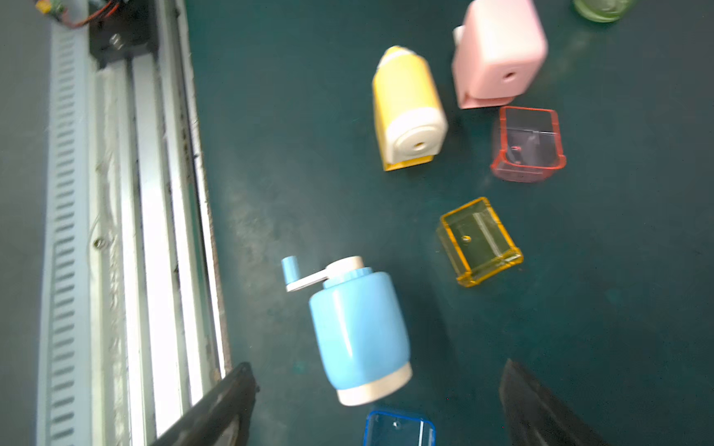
nearest pick (the point at column 171, row 374, the point at column 200, row 425) = the point at column 200, row 425
camera-nearest of the point at column 561, row 139 and the point at column 286, row 406 = the point at column 286, row 406
the point at column 226, row 304 camera distance = 26cm
nearest pick (the point at column 490, row 292, the point at column 529, row 409) = the point at column 529, row 409
Euclidean the point at column 200, row 425–the point at column 286, row 406 = 19cm
3D dist the point at column 561, row 139 to the point at column 226, row 304 = 37cm
